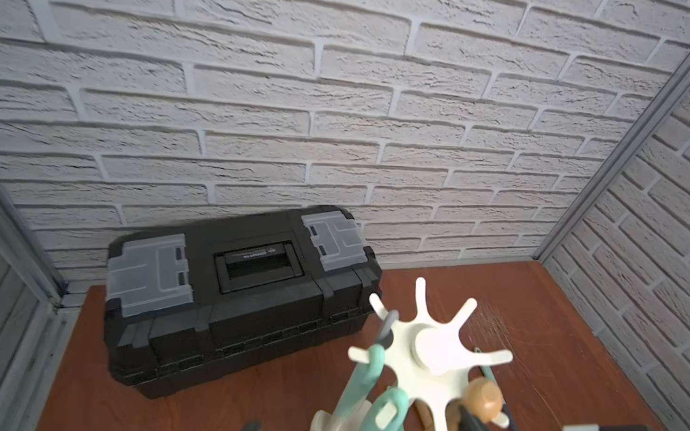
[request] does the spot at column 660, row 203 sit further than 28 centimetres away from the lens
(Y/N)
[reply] Y
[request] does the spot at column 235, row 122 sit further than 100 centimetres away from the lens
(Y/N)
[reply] N
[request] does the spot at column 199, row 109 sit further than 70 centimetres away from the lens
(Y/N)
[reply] N
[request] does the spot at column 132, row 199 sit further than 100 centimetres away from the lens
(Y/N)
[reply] N
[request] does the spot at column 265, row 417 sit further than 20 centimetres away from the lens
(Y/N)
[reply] Y
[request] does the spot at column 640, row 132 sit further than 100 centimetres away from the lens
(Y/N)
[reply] N
